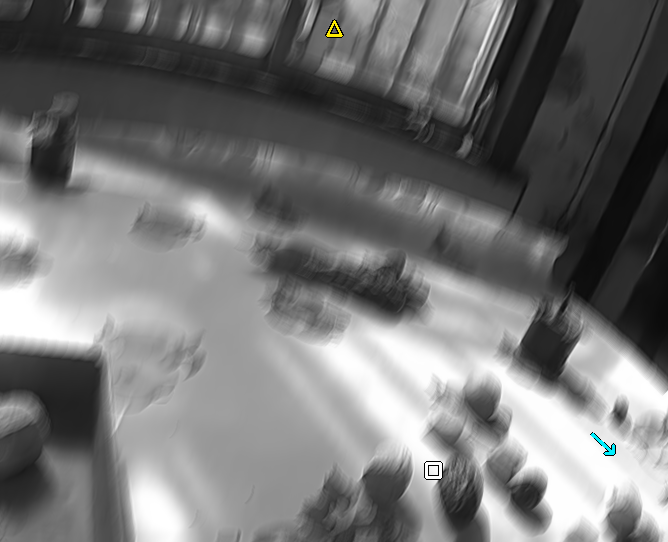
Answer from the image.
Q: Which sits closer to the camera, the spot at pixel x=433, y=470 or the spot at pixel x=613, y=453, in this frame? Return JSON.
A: {"answer": "spot at pixel x=433, y=470"}
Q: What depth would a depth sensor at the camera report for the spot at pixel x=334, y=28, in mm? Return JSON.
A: {"answer_mm": 1397}
